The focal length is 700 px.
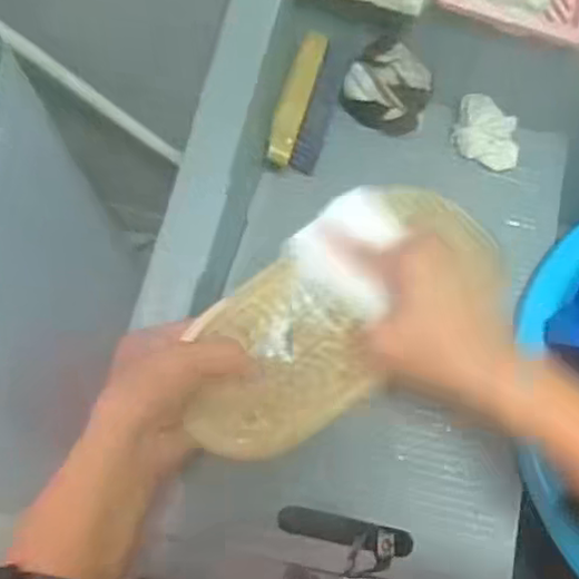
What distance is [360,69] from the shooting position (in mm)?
644

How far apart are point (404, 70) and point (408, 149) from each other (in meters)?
0.064

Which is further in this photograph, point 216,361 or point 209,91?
point 209,91

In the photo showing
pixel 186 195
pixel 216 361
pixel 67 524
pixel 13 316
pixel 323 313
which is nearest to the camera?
pixel 67 524

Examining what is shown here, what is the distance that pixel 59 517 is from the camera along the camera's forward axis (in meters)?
0.337

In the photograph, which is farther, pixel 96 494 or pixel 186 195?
pixel 186 195

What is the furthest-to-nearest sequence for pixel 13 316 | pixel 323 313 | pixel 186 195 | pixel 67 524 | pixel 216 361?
pixel 13 316 → pixel 186 195 → pixel 323 313 → pixel 216 361 → pixel 67 524

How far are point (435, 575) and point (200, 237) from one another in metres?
0.297

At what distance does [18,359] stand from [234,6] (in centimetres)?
42.7

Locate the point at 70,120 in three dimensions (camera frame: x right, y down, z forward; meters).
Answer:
(-0.284, -0.207, 1.076)

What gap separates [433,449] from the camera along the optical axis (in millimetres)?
500

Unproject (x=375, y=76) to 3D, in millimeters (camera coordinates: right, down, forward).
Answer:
(77, -169, 640)

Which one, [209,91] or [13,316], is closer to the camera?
[209,91]

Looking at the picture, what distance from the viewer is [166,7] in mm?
867

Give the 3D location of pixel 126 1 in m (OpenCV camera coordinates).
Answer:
(-0.160, -0.282, 0.853)

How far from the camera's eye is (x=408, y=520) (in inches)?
18.92

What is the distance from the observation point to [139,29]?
87.9cm

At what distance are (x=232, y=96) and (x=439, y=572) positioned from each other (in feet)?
1.268

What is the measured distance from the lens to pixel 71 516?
34.0 centimetres

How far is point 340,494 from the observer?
1.633ft

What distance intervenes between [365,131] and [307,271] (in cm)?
26.4

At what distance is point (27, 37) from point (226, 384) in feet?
2.009

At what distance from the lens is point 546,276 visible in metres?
0.570
